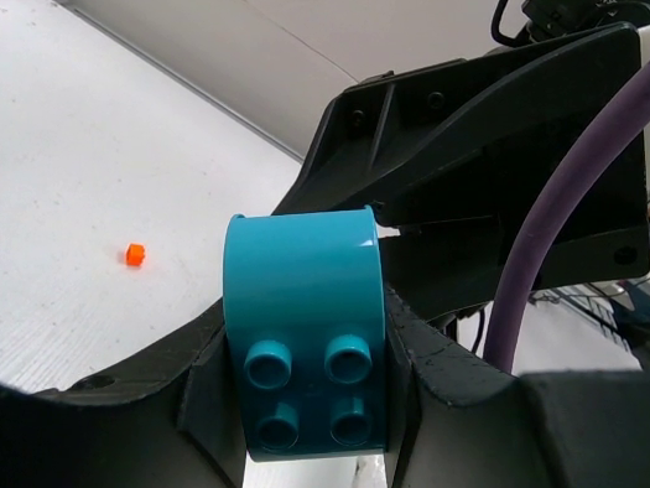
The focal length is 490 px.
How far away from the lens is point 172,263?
528 millimetres

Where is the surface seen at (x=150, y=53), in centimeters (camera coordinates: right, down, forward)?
(-31.4, -34.2, 86.7)

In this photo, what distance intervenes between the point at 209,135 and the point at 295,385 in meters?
0.68

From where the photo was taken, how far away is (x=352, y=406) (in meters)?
0.10

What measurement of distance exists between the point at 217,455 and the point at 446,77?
13.8 centimetres

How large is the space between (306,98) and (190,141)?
248 millimetres

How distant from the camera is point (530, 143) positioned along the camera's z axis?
16.8 centimetres

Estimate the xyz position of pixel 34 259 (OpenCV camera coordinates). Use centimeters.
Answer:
(-26.5, 1.4, 44.3)

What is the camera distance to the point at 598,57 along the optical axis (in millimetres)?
141

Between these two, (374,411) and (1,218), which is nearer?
(374,411)

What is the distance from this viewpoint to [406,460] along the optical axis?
0.238 ft

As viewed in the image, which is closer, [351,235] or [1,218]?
[351,235]

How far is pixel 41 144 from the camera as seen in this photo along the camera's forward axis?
21.40 inches

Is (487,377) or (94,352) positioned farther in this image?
(94,352)

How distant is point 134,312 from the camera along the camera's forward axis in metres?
0.46

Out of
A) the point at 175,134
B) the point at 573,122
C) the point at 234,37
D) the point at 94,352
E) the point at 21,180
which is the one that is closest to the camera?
the point at 573,122

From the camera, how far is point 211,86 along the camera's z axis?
2.878 feet

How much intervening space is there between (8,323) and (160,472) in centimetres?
40.5

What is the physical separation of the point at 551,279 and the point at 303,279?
0.363 ft

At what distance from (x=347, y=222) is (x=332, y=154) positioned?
6.8 cm

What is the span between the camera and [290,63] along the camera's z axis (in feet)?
2.71

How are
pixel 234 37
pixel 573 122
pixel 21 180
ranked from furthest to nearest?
pixel 234 37
pixel 21 180
pixel 573 122

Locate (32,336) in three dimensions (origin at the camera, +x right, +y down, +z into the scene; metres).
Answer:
(-0.238, 0.075, 0.396)
